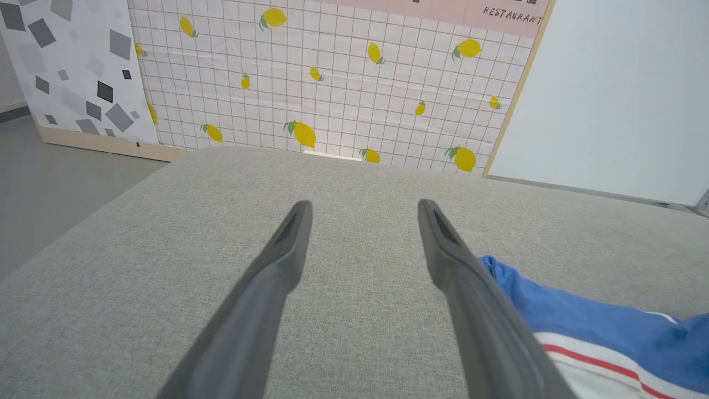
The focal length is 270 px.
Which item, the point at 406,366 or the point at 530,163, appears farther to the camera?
the point at 530,163

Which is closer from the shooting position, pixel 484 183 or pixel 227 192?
pixel 227 192

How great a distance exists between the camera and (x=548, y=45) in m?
0.906

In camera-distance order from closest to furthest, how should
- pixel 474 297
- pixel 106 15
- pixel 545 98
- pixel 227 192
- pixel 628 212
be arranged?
pixel 474 297
pixel 227 192
pixel 628 212
pixel 106 15
pixel 545 98

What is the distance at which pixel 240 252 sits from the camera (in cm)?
25.8

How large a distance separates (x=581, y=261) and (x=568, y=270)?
0.102ft

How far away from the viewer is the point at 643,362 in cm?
18.0

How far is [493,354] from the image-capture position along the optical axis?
5.5 cm

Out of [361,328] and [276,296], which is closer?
[276,296]

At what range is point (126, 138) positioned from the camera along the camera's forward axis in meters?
1.051

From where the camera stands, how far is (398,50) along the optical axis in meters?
0.813

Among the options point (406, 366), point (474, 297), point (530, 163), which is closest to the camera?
point (474, 297)

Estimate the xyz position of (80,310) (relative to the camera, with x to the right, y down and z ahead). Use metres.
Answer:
(-0.214, 0.095, 0.198)

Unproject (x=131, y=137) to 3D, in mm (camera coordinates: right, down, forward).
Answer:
(-883, -203, 1045)

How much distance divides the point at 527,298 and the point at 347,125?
32.19 inches

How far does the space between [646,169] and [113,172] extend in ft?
7.210

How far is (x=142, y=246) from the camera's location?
257 mm

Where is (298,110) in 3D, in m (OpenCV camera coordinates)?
(-0.191, -0.271, 0.931)

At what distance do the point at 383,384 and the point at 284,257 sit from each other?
15.4cm

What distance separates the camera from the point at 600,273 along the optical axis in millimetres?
284

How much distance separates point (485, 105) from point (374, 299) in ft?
2.789

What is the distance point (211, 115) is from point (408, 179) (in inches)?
33.23

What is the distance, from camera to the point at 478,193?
0.417 meters
